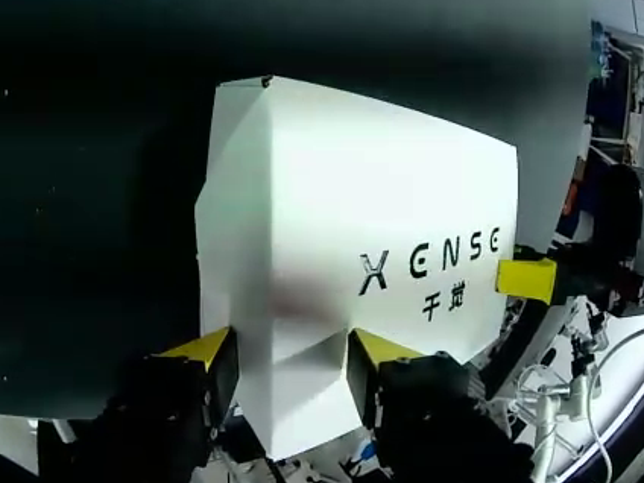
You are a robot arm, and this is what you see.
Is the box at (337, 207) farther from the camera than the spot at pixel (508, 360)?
no
